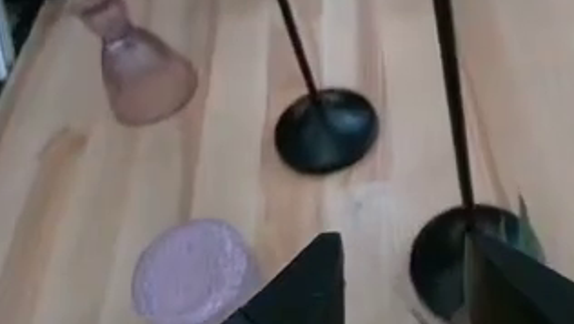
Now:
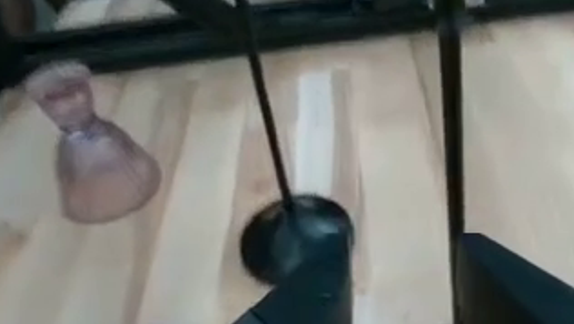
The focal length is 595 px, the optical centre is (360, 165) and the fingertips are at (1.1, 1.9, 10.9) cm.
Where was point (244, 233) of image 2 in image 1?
[278, 127]
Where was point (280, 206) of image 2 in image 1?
[308, 101]
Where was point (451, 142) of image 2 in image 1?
[447, 51]
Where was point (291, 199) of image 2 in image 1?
[318, 94]
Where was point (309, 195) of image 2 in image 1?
[335, 89]
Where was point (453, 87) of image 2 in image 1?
[444, 4]
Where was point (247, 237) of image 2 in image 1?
[281, 131]
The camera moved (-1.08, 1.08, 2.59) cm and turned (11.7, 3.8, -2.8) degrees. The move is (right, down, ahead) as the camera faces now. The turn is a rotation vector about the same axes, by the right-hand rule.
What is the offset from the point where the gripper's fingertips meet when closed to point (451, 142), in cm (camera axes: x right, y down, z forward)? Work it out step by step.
Match in image 1: (447, 51)
Lens distortion: small
With the camera's turn undone = (447, 51) rotated by (-11.7, -3.8, 2.8) degrees = (408, 178)
Shift in x = 408 - 451 = -43 px
Pixels from centre = 408 - 360 = 48 px
Depth = (focal length * move right - pixels from centre * move ahead) / shift = (595 * (-1.08) - 48 * 2.59) / (-43) = (-642.6 - 124.32) / (-43) = -766.92 / (-43) = 17.8 cm
Right of the camera = (x - centre x) * depth / focal length = (451 - 360) * 17.8 / 595 = 2.7 cm
Down from the camera = (y - centre y) * depth / focal length = (142 - 165) * 17.8 / 595 = -0.7 cm
Offset = (right, down, depth) - fingertips = (2.7, -0.7, 17.8) - (1.1, 1.9, 10.9) = (1.6, -2.6, 6.9) cm
Between the fingers? no
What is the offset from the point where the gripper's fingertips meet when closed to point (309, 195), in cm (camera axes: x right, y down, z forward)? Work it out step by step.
Match in image 1: (335, 89)
Lens distortion: small
With the camera's turn undone = (335, 89) rotated by (-11.7, -3.8, 2.8) degrees = (296, 209)
Shift in y = 209 - 195 = 14 px
Pixels from centre = 209 - 165 = 44 px
Depth = (focal length * move down - pixels from centre * move ahead) / shift = (595 * 1.08 - 44 * 2.59) / 14 = (642.6 - 113.96) / 14 = 528.64 / 14 = 37.8 cm
Right of the camera = (x - centre x) * depth / focal length = (309 - 360) * 37.8 / 595 = -3.2 cm
Down from the camera = (y - centre y) * depth / focal length = (195 - 165) * 37.8 / 595 = 1.9 cm
Offset = (right, down, depth) - fingertips = (-3.2, 1.9, 37.8) - (1.1, 1.9, 10.9) = (-4.3, 0.0, 26.9) cm
Between the fingers? no
